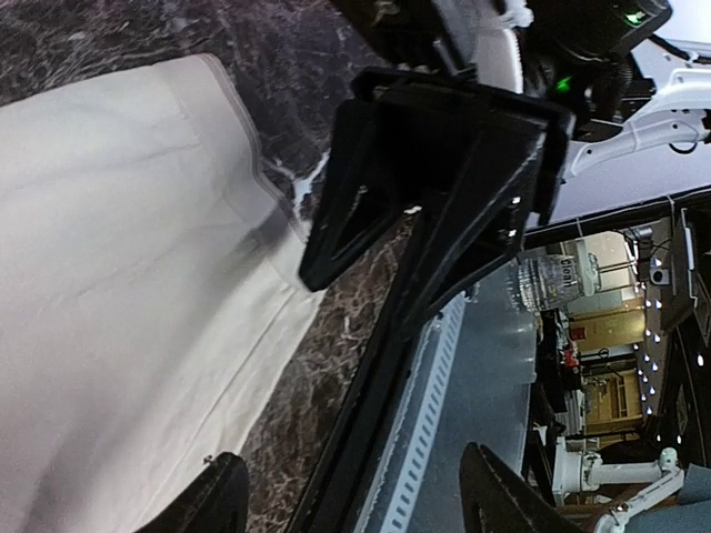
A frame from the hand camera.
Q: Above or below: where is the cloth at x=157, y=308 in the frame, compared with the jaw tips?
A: Above
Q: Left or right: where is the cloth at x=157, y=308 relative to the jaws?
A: Left
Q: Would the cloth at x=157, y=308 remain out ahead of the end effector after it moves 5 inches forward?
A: Nope
